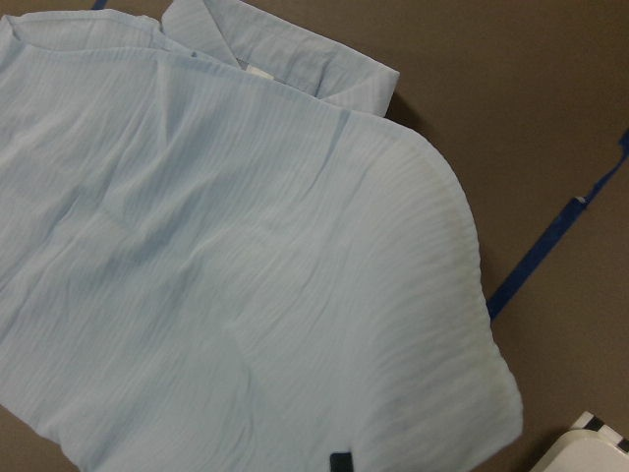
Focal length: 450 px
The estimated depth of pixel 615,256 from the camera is 11 inches.
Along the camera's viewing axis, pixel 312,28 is 13 inches out.
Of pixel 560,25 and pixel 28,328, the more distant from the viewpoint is pixel 28,328.
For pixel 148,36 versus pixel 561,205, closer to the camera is pixel 561,205.
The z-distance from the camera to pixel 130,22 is 15 inches.
